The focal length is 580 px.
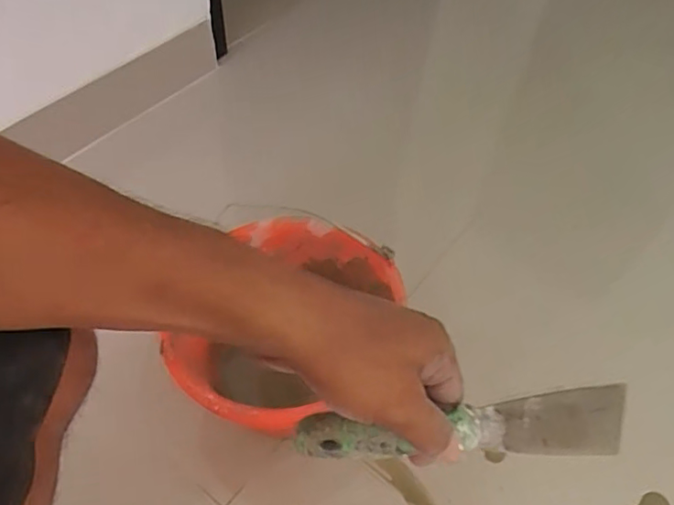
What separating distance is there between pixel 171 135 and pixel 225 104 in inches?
5.70

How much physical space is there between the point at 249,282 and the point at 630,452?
23.51 inches

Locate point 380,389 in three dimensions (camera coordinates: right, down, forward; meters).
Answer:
(0.022, 0.068, 0.289)

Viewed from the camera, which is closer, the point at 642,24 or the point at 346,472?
the point at 346,472

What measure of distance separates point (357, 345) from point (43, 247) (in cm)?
15.1

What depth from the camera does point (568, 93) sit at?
1.429 meters

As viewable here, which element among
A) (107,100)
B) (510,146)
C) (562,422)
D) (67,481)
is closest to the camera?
(562,422)

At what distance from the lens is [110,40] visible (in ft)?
2.446

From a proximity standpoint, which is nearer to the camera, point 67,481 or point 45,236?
point 45,236

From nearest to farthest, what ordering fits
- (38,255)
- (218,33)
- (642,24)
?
1. (38,255)
2. (218,33)
3. (642,24)

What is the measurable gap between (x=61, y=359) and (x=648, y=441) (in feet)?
2.182

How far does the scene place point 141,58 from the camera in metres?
0.889

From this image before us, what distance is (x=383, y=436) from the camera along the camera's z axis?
334 mm

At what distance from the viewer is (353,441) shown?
0.333 m

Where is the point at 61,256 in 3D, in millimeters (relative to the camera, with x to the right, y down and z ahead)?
(-120, 2, 252)

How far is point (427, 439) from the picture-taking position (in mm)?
310

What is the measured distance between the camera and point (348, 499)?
622 millimetres

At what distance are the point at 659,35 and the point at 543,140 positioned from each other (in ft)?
1.430

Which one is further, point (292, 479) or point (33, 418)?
point (292, 479)

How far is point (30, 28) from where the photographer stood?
24.75 inches

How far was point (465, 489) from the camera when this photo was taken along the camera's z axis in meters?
0.636

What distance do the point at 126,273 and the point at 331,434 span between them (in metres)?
0.150

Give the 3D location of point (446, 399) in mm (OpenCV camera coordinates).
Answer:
(65, 87, 343)
